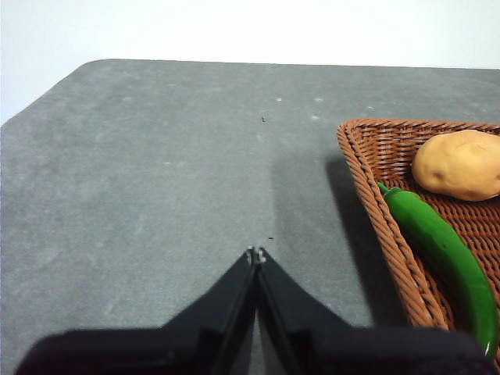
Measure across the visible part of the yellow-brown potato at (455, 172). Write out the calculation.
True size ≈ 5.9 cm
Endpoints: (455, 132), (455, 197)
Apparent size = 197 − 132 = 65 px
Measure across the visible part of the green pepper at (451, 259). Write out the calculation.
True size ≈ 2.7 cm
Endpoints: (433, 271), (468, 248)
Apparent size = √((468 − 433)² + (271 − 248)²) = 42 px
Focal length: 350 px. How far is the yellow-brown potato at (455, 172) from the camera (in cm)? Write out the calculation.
Distance from the camera = focal length × true size / apparent size = 350 × 5.9 / 65 = 31.8 cm
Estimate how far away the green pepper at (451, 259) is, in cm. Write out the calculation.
Distance from the camera = focal length × true size / apparent size = 350 × 2.7 / 42 = 22.5 cm
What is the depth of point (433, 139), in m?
0.332
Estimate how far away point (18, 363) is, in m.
0.209
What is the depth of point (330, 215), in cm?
33.2
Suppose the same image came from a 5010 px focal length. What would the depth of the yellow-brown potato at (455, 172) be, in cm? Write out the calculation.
Distance from the camera = focal length × true size / apparent size = 5010 × 5.9 / 65 = 454.8 cm
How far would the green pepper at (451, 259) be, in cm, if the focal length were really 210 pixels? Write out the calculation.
Distance from the camera = focal length × true size / apparent size = 210 × 2.7 / 42 = 13.5 cm
